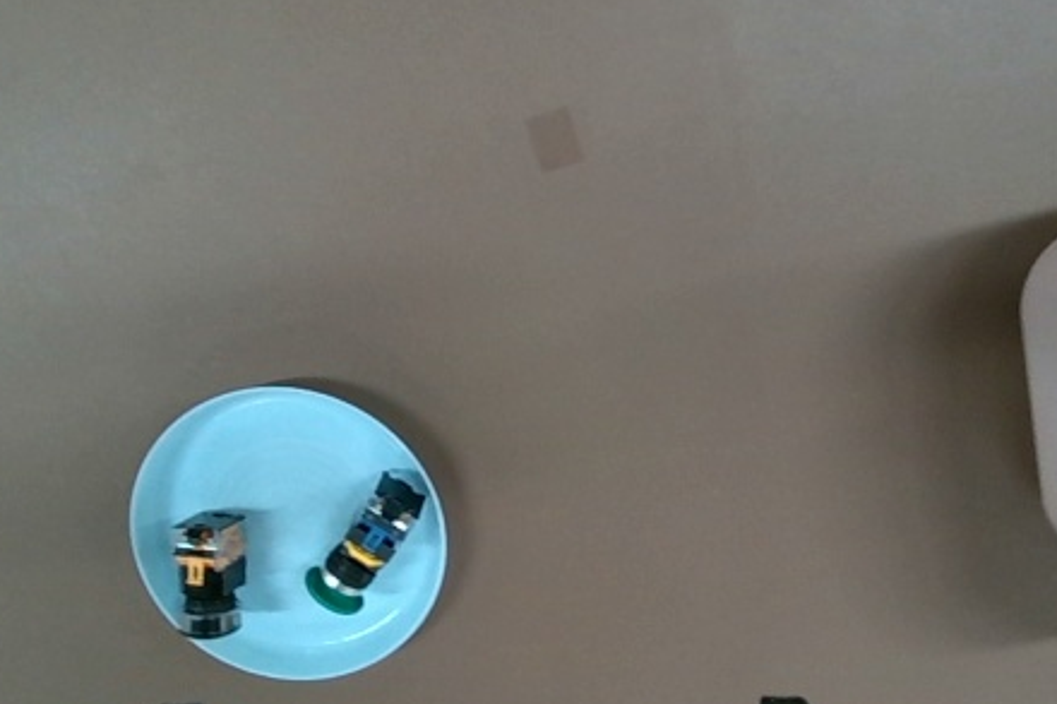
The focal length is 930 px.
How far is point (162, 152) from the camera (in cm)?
50.6
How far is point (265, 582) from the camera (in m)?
0.565
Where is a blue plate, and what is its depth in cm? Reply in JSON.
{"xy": [291, 457], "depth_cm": 54.5}
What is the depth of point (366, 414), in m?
0.519
